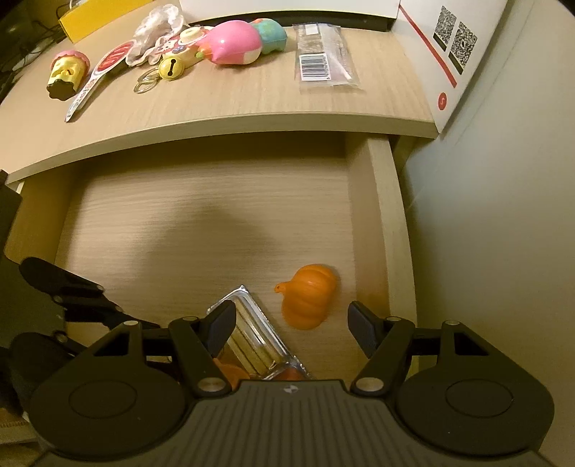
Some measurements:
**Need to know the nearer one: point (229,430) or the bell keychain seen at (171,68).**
point (229,430)

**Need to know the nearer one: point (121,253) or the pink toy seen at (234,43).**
the pink toy seen at (234,43)

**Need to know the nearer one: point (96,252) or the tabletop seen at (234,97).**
the tabletop seen at (234,97)

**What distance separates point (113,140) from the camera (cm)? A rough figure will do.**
19 cm

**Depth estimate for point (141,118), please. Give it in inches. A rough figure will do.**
8 in

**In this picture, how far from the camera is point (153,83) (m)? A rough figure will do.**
0.21 m

